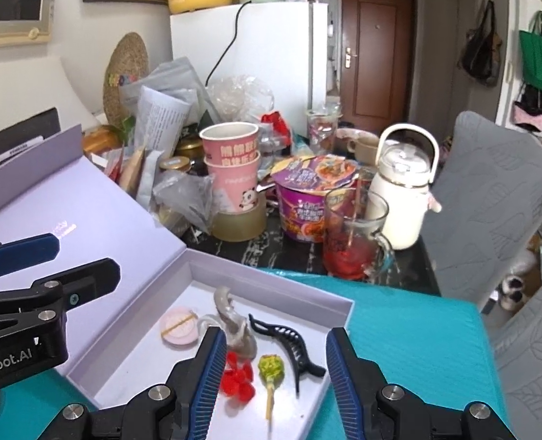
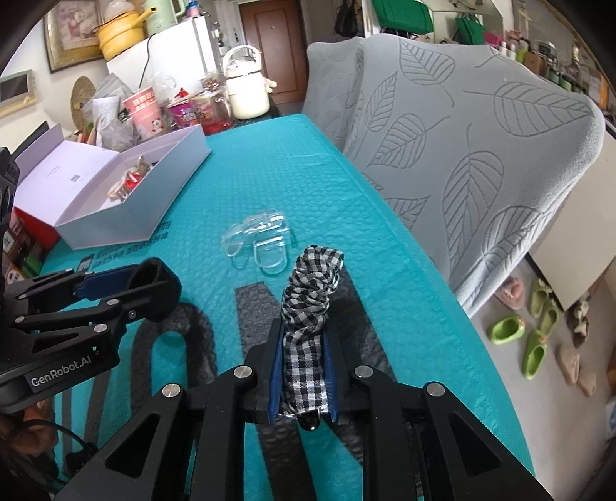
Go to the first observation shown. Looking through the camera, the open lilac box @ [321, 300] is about 12.2 inches away.
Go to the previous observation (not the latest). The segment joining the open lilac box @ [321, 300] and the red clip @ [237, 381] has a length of 4.9 inches.
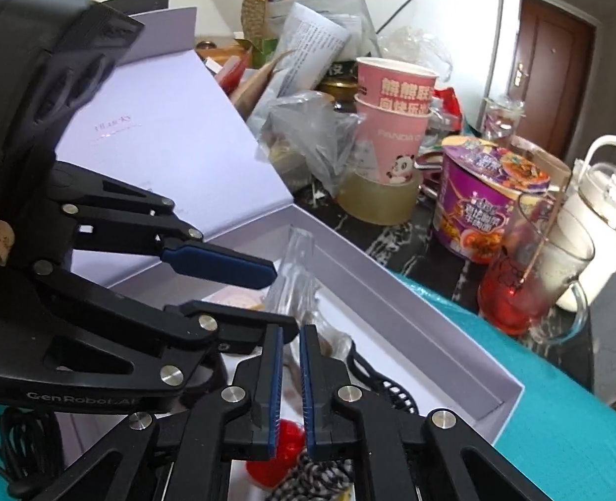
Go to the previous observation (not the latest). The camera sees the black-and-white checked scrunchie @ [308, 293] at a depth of 4.5 inches.
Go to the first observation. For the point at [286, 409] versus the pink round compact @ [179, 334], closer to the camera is the point at [286, 409].
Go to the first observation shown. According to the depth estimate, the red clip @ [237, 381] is 10.0 inches from the camera.
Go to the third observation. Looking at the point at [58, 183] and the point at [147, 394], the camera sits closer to the point at [147, 394].
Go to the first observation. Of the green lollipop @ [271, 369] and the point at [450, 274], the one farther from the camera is the point at [450, 274].
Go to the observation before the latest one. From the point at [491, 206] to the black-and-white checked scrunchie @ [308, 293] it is 9.8 inches.
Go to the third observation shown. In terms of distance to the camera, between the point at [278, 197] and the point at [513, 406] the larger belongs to the point at [278, 197].
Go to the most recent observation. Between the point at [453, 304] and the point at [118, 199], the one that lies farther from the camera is the point at [453, 304].
